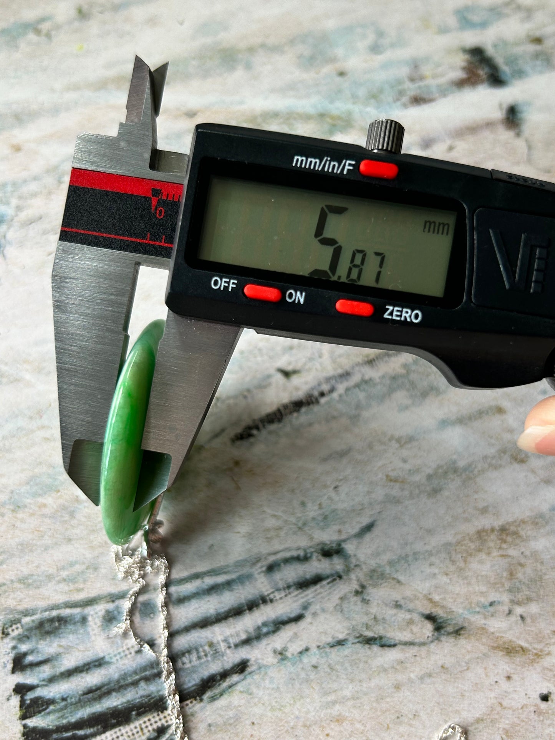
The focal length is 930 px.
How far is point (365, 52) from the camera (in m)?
0.195
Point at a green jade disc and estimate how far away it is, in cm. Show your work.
Pixel: (129, 439)
Opposite edges: (115, 543), (153, 321)
Size in the image = √((153 − 115)² + (543 − 321)²) = 225 px
Physical size ≈ 3.7 cm
Distance = focal length × physical size / size in the image = 930 × 3.7 / 225 = 15.3 cm
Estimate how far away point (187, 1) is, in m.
0.196
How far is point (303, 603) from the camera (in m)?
0.172
